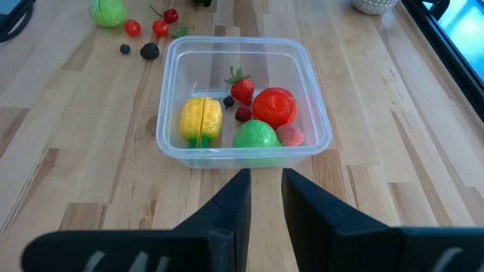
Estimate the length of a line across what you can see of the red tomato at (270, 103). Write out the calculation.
True span: about 5.4 cm
Opposite edges: (257, 96), (295, 117)
Span in the image = sqrt((295 - 257)^2 + (117 - 96)^2) = 43 px
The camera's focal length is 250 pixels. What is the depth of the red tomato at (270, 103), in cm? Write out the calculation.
Depth = focal length * true span / span in the image = 250 * 5.4 / 43 = 31.4 cm
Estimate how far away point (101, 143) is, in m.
0.294
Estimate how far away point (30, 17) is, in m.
0.411
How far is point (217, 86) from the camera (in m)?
0.357
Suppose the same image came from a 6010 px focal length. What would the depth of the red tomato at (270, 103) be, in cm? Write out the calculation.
Depth = focal length * true span / span in the image = 6010 * 5.4 / 43 = 754.7 cm
